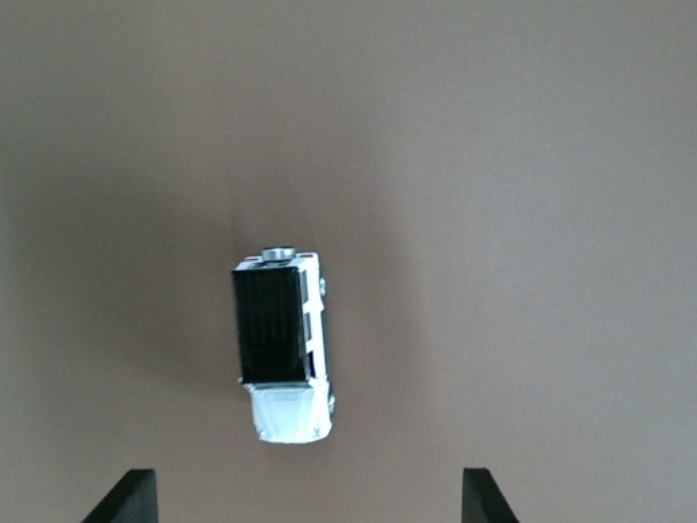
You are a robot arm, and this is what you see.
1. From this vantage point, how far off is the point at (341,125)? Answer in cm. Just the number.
34.2
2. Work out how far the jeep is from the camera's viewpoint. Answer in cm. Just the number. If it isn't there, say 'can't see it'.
31.0
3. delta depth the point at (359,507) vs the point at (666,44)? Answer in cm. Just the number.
4.7
